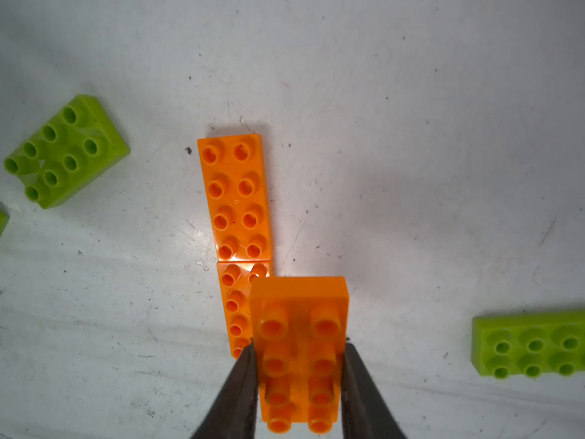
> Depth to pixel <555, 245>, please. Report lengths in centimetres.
12.7 centimetres
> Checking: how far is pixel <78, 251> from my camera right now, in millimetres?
165 millimetres
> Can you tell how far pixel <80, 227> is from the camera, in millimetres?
160 millimetres
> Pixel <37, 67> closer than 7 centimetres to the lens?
Nope
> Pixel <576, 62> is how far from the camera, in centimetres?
10.6 centimetres
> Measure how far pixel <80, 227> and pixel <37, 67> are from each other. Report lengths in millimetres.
84 millimetres
